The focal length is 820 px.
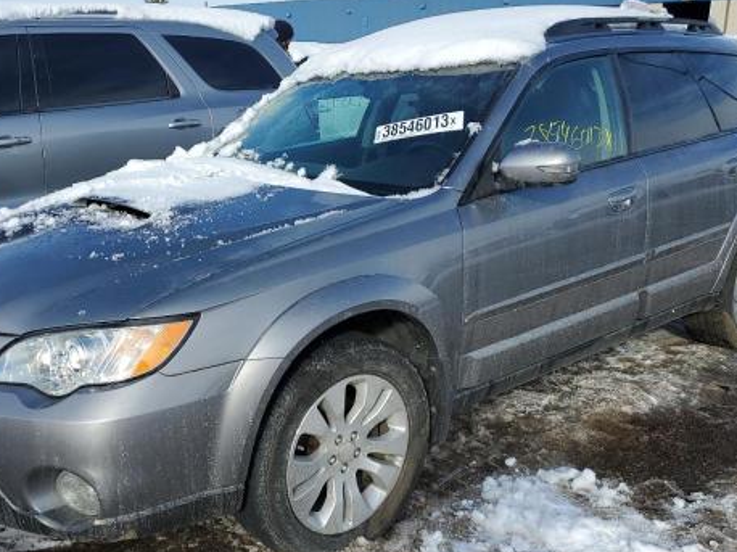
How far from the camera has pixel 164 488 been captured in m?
2.23

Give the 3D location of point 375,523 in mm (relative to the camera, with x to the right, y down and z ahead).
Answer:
(24, 852, 2805)

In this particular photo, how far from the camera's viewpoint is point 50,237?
271cm

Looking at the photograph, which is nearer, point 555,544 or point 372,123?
point 555,544

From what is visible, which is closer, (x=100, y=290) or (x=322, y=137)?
(x=100, y=290)

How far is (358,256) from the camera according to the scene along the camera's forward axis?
8.58ft

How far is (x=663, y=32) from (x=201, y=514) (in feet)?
10.8

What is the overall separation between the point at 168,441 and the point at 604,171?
224cm

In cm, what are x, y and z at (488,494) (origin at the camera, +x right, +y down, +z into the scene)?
(45, 83, 313)

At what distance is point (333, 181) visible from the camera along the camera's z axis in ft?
10.4

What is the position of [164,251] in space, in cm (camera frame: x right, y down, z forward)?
(-63, -7, 248)

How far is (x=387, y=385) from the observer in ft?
8.92

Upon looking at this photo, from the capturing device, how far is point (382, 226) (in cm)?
273

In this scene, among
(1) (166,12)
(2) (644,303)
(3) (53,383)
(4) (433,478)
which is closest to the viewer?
(3) (53,383)

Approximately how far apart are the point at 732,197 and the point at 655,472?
1.61 metres

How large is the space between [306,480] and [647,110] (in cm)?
242

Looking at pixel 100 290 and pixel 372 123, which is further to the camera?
pixel 372 123

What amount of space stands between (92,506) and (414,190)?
1.53 m

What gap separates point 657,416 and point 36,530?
2.87m

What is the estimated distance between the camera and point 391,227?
9.01ft

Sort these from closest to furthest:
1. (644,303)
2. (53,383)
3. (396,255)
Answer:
(53,383), (396,255), (644,303)

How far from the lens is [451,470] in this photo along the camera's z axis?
333 cm

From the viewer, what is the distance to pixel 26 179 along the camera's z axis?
4826 mm
